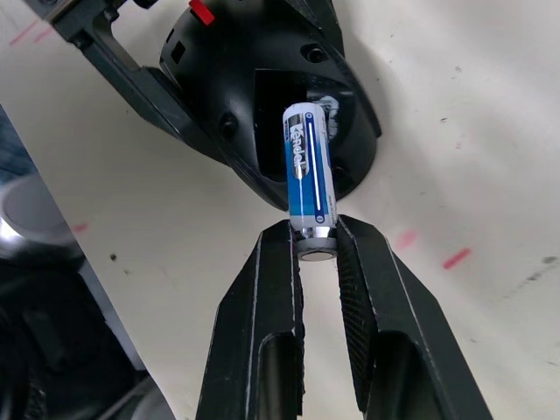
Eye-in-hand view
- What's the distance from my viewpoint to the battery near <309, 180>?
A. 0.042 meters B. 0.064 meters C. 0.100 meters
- C
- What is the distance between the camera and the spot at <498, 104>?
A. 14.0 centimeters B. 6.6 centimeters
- A
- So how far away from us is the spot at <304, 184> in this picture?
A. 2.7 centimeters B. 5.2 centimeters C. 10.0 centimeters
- C
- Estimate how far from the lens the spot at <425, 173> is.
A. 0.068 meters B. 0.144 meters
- B
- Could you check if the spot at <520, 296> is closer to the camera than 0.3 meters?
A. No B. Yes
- B
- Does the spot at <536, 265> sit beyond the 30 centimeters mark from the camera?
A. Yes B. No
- B
